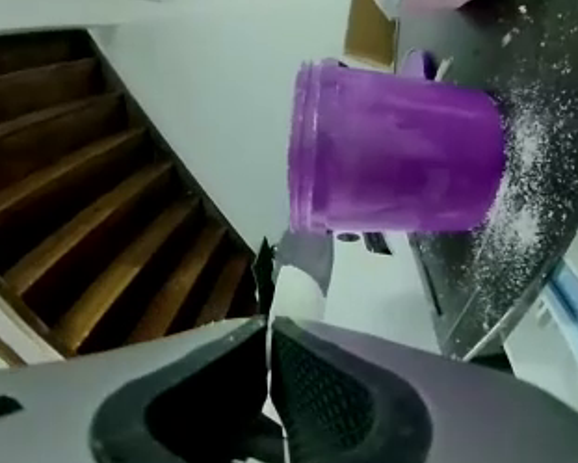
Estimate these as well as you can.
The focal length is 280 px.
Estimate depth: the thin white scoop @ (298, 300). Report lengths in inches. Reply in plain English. The thin white scoop @ (298, 300) sits 5.6 inches from the camera.
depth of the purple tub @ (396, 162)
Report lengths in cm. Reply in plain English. The purple tub @ (396, 162) sits 18.6 centimeters from the camera.
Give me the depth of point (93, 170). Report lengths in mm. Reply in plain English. Looking through the camera, point (93, 170) is about 1162 millimeters away.
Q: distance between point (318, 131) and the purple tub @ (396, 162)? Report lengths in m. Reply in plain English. The actual distance between point (318, 131) and the purple tub @ (396, 162) is close to 0.060 meters.
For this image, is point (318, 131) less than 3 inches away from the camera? no
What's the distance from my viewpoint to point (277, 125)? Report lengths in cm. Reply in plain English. Point (277, 125) lies at roughly 155.2 centimeters from the camera.
